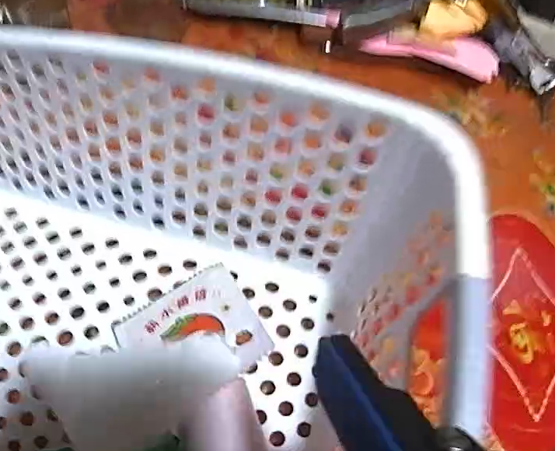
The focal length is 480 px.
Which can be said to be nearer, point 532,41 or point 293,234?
point 293,234

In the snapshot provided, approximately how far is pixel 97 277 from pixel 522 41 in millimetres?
449

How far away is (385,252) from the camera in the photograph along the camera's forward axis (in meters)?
0.210

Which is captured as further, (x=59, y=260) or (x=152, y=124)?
(x=59, y=260)

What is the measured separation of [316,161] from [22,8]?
24.3 cm

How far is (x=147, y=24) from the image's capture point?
0.366m

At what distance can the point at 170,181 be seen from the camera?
0.232m

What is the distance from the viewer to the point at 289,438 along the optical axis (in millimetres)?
212

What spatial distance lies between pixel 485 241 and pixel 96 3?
0.414 metres

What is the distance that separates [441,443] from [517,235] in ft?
0.894

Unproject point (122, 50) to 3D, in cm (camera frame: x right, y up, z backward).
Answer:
(-6.1, 7.2, -17.9)

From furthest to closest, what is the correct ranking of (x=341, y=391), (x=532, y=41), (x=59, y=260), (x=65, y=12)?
(x=532, y=41)
(x=65, y=12)
(x=59, y=260)
(x=341, y=391)

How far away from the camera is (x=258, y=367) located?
0.229 m

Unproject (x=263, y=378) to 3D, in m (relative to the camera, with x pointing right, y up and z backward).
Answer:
(-0.004, -0.074, -0.226)

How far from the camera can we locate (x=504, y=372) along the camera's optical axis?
0.257 meters

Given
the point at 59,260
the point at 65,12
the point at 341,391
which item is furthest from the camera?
the point at 65,12

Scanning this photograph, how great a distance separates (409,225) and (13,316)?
0.197 m

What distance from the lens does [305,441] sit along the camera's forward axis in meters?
0.213

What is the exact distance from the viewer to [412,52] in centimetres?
38.3

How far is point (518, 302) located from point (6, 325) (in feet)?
1.013

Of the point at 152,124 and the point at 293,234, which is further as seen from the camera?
the point at 293,234

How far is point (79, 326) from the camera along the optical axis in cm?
22.3

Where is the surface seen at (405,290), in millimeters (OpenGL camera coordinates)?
(51, -25, -182)
